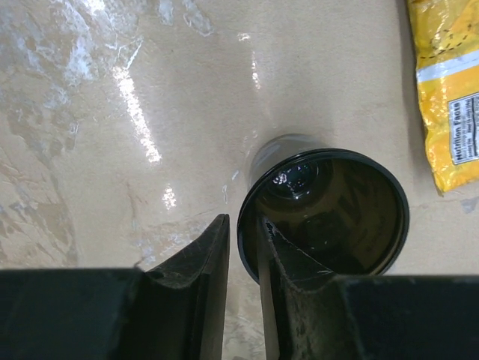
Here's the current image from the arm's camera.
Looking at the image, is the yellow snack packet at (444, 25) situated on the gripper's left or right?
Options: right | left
right
